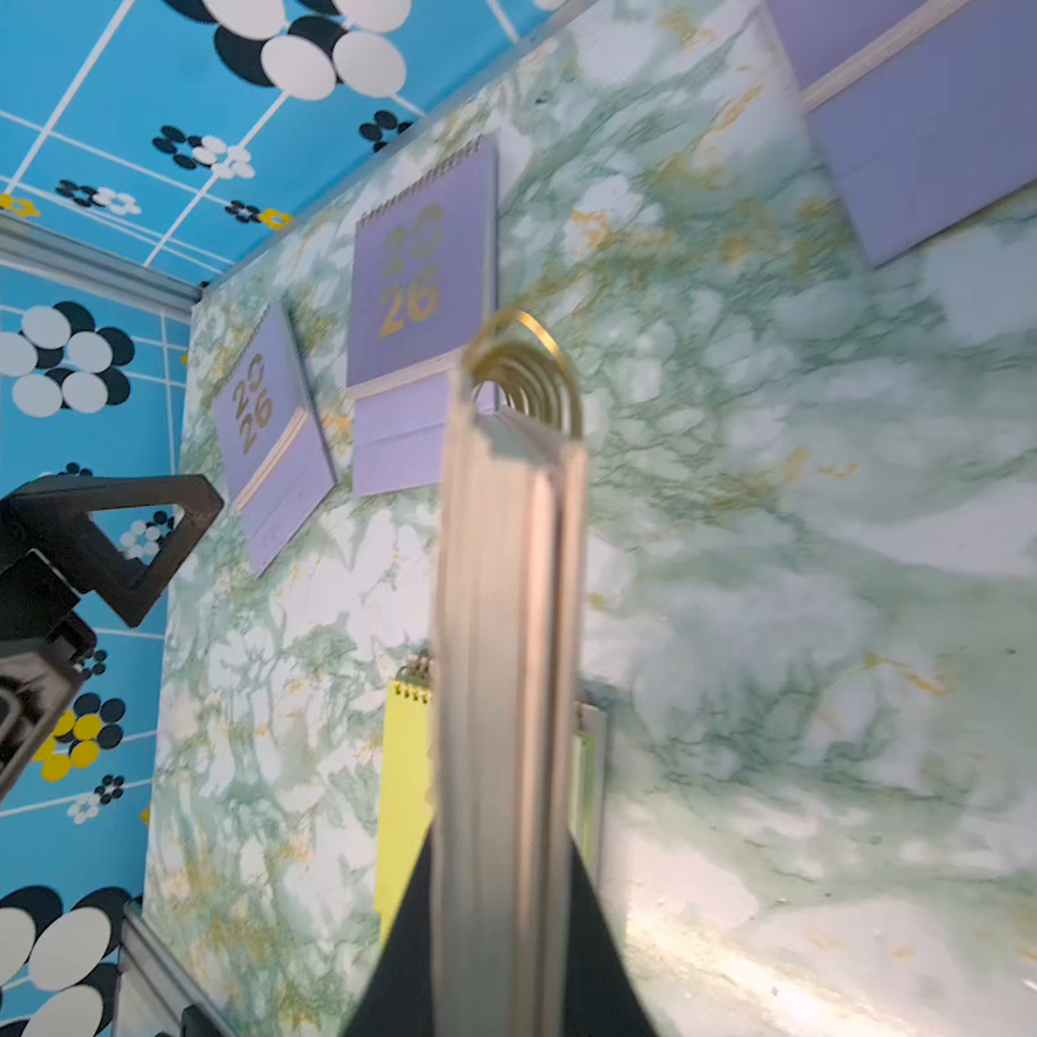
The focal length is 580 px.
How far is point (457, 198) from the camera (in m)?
0.390
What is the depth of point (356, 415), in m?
0.441
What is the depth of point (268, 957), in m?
0.470
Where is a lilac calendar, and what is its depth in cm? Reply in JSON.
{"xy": [425, 243], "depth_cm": 40.6}
